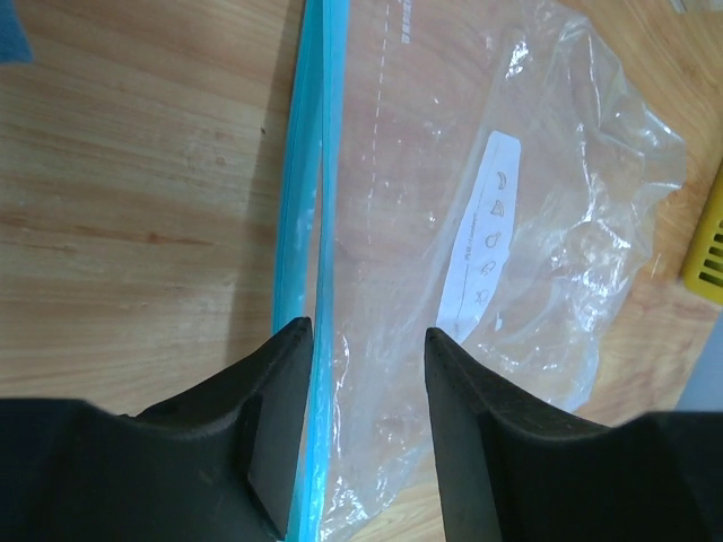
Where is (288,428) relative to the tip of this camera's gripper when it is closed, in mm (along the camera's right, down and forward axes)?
(-19, 20, -38)

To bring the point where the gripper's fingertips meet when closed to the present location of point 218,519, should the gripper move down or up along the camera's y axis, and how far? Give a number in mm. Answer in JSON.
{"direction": "down", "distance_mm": 19}

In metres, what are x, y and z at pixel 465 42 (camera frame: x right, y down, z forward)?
(0.043, -0.102, 0.192)

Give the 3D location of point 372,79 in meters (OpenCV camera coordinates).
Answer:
(0.001, -0.076, 0.170)

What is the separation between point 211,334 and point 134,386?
0.102 feet

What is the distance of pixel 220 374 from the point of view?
9.5 centimetres

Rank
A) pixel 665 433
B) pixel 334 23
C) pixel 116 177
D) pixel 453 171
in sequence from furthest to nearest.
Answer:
pixel 453 171 > pixel 334 23 > pixel 116 177 > pixel 665 433

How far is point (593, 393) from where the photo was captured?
17.77 inches

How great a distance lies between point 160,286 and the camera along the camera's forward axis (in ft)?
0.49

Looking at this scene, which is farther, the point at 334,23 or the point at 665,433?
the point at 334,23

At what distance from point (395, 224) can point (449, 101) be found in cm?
6.0

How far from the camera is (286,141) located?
0.519ft

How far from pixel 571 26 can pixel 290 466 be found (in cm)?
25.2

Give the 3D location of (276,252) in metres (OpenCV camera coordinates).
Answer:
(-0.036, -0.009, 0.171)

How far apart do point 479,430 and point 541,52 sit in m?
0.22

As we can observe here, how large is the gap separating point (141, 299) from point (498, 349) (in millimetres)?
230

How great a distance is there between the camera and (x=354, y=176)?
0.18 m

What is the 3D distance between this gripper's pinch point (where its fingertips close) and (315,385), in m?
0.07

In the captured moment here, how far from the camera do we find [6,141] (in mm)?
112

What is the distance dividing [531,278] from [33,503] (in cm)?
29.6

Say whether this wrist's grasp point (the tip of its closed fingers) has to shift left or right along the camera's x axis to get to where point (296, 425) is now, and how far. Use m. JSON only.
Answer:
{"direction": "left", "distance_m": 0.019}

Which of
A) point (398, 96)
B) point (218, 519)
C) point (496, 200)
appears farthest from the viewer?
point (496, 200)

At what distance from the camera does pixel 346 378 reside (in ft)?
0.72

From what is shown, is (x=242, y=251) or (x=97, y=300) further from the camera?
(x=242, y=251)

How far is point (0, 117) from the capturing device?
0.360ft

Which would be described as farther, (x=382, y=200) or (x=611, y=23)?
(x=611, y=23)

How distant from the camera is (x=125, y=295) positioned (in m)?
0.14
